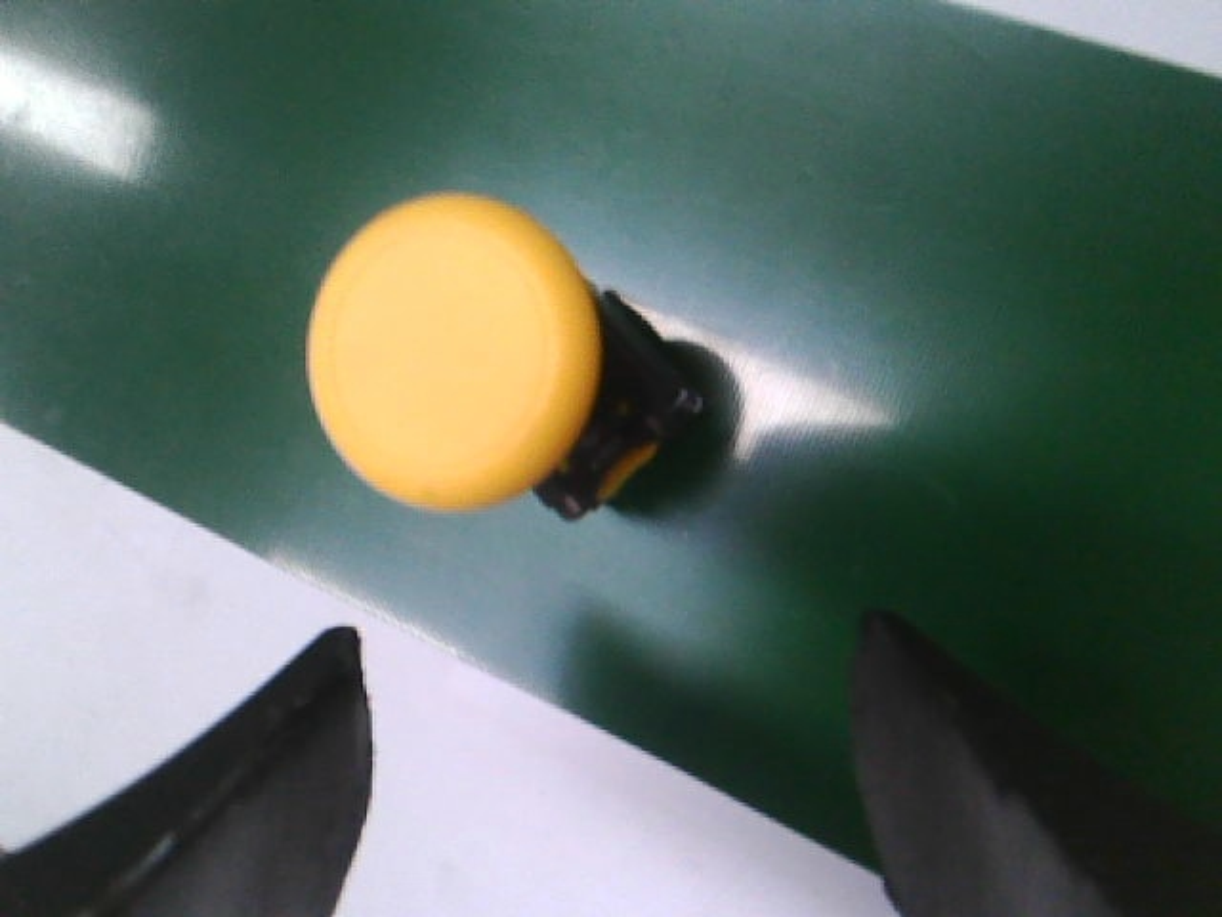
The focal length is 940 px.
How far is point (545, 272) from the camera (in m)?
0.111
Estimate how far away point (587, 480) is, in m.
0.141
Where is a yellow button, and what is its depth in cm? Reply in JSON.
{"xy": [455, 344], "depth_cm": 11.2}
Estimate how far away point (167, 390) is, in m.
0.214
